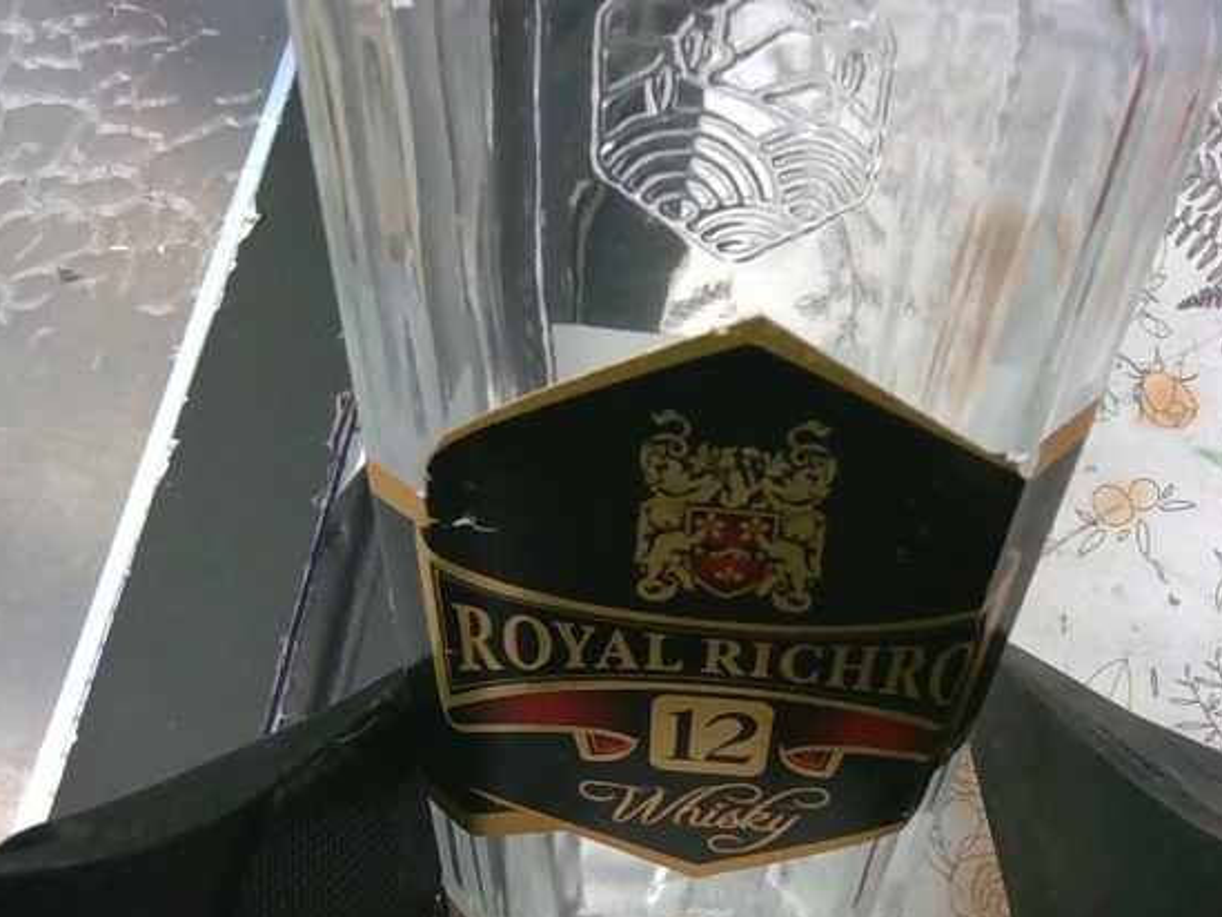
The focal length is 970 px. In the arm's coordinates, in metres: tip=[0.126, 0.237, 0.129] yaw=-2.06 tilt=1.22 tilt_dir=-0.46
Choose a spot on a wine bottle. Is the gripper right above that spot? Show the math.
Wine bottle: at (742, 232)
Where the gripper would land: (723, 663)
Offset right in the picture: about 0.008 m
Offset up in the picture: about 0.012 m
Picture right, in the arm's axes = (cos(yaw), sin(yaw)) = (cos(-2.06), sin(-2.06)) = (-0.470, -0.883)
Picture up, in the arm's axes = (-sin(yaw), cos(yaw)) = (0.883, -0.470)
Move = offset right * picture right + offset up * picture up = 0.008 * (-0.470, -0.883) + 0.012 * (0.883, -0.470) = (0.007, -0.013) m
New position = tip + move = (0.126, 0.237) + (0.007, -0.013) = (0.133, 0.224) m
Length of the move = sqrt(0.007^2 + (-0.013)^2) = 0.015 m
Lined up (within 0.02 m)? 0.015 < 0.02, so yes
